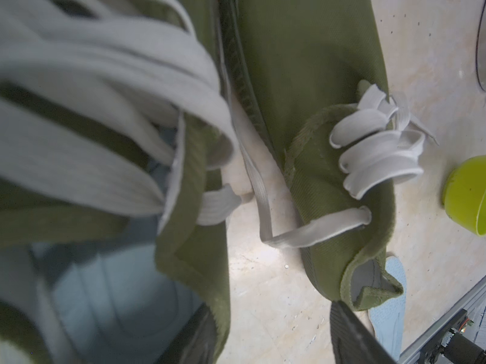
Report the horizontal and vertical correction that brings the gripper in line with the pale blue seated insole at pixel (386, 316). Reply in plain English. The move is 18.4 cm to the right and 21.6 cm down.
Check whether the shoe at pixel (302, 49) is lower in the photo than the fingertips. No.
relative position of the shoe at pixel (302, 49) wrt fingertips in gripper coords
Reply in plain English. Go 1.8 cm to the right, 10.1 cm up and 5.8 cm forward.
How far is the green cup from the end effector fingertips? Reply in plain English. approx 31.8 cm
